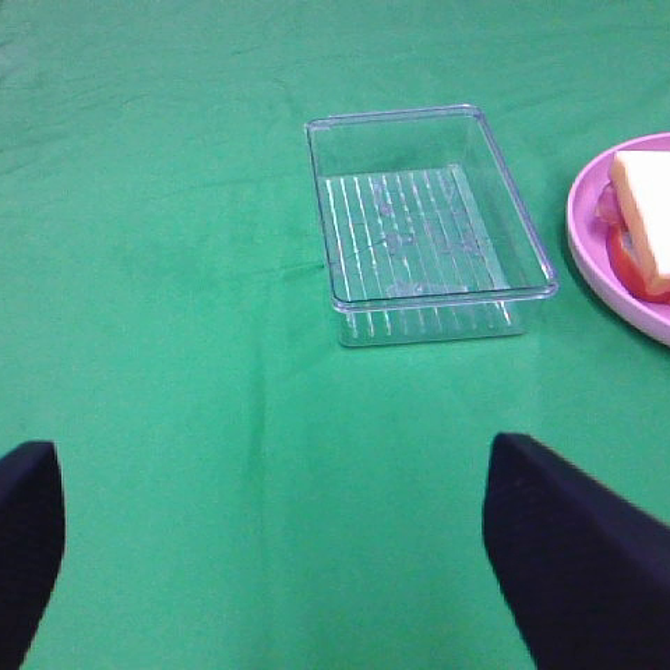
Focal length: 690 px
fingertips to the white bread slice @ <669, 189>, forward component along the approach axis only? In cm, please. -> Along where the gripper points, the separation between its tips and the white bread slice @ <669, 189> is 33.7 cm.
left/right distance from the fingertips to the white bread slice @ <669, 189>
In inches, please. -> To line the gripper up with the white bread slice @ <669, 189>, it needs to move 10.2 in to the right.
